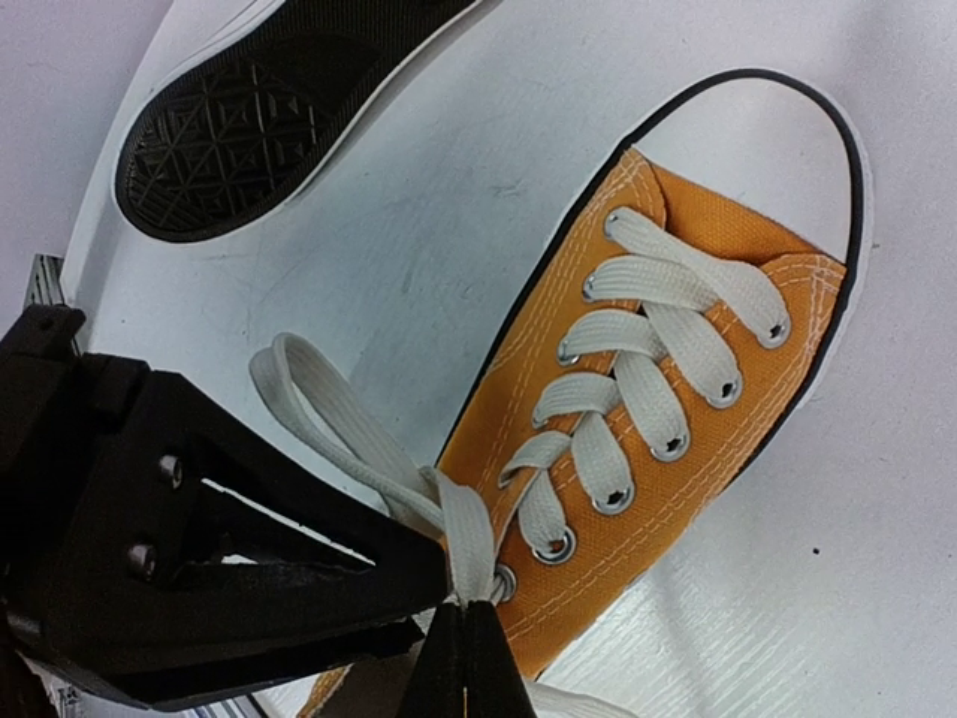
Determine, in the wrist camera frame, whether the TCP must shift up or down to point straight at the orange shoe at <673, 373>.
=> Direction: up.
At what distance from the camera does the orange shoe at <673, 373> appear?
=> I'd say 10.3 cm.
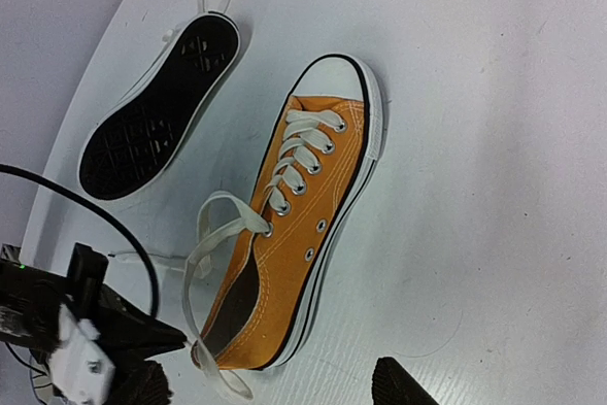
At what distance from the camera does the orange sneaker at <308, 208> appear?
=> I'd say 21.8 cm.
